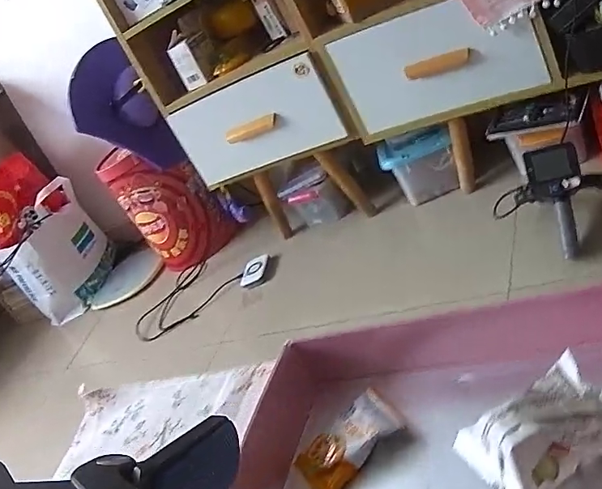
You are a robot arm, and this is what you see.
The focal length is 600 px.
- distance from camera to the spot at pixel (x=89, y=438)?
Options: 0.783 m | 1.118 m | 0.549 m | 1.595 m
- 0.549 m
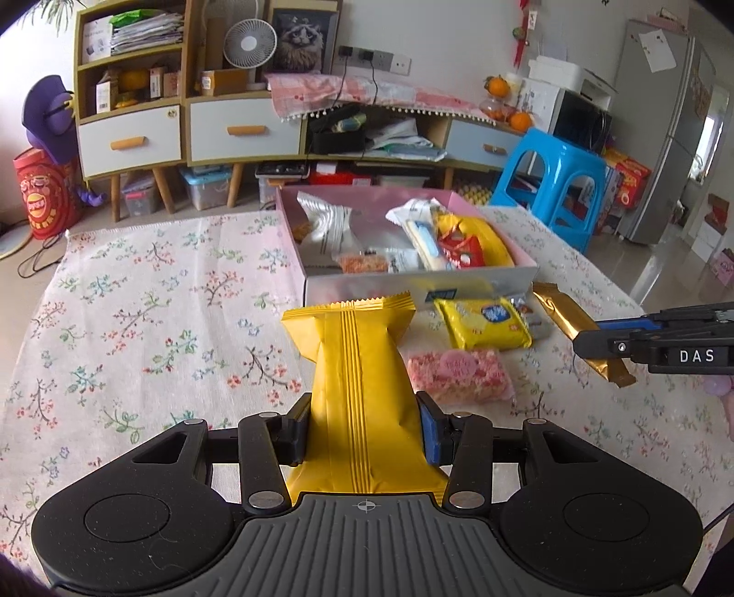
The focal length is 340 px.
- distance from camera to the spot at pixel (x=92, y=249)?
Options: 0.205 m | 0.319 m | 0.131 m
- 0.319 m
